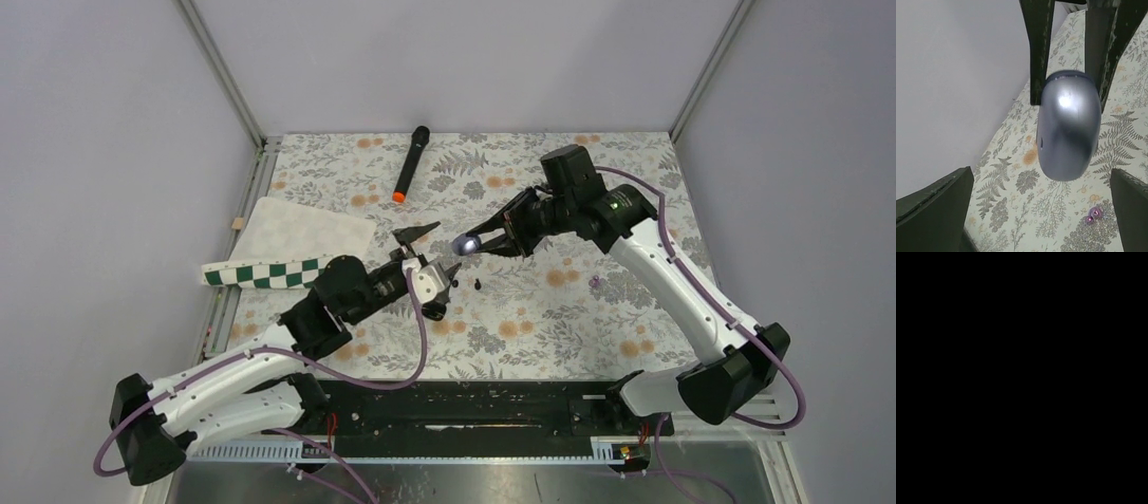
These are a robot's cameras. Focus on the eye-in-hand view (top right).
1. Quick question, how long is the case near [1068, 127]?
approximately 57 millimeters
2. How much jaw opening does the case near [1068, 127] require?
approximately 29 millimeters
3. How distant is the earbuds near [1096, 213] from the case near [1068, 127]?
approximately 345 millimeters
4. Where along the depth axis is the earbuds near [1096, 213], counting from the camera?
approximately 439 millimeters
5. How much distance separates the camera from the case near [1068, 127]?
approximately 123 millimeters
